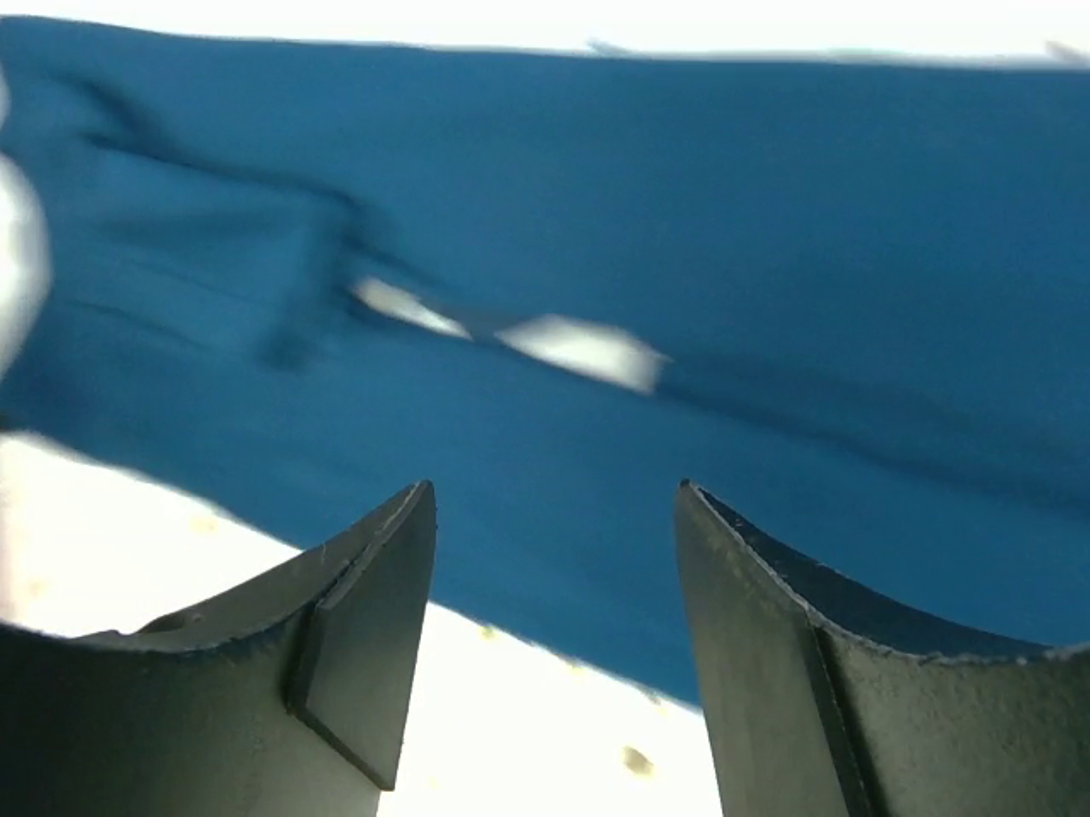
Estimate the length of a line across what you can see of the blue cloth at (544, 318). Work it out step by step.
Real size: about 20.6 cm
Edges: (529, 636), (558, 56)
Size in the image = sqrt((558 - 529)^2 + (636 - 56)^2) = 581 px
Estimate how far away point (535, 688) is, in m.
0.273
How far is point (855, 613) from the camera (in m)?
0.077
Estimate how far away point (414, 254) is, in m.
0.243
